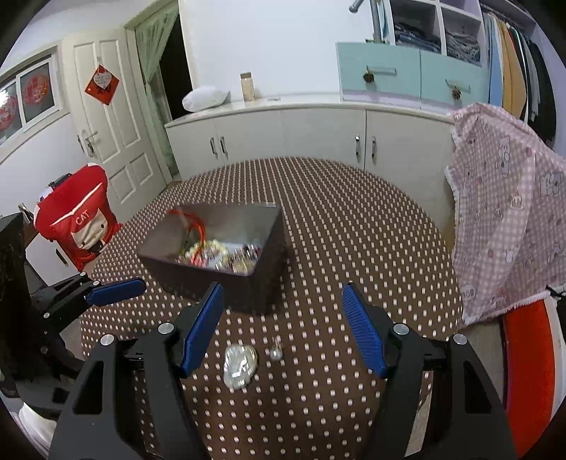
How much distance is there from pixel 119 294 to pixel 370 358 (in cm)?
18.9

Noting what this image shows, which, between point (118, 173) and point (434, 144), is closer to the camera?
point (434, 144)

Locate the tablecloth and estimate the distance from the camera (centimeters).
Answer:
[353,226], 28.3 centimeters

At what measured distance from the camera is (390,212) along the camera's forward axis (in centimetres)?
29.4

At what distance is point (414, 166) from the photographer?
808 mm

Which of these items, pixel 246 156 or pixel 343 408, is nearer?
pixel 343 408

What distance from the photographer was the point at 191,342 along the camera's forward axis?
6.8 centimetres

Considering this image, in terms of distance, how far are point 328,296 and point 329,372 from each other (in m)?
0.078

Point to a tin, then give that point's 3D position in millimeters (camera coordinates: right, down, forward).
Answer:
(266, 239), at (-13, 7, 186)

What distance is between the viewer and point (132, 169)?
5.375 ft

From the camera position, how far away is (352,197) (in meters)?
0.336

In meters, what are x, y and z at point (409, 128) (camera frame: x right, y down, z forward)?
(0.522, -0.422, 0.714)

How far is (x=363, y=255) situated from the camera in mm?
242

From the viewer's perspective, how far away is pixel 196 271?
0.174 m

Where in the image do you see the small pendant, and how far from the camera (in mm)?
(240, 366), 155 mm

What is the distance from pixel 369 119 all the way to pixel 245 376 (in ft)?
3.030

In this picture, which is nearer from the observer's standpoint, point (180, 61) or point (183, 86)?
point (180, 61)

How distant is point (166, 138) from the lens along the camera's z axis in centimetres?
201.1

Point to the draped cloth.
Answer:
(509,212)

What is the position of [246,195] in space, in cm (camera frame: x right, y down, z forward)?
(-6.3, -6.2, 38.0)

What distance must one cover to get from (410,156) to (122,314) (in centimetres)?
104.2
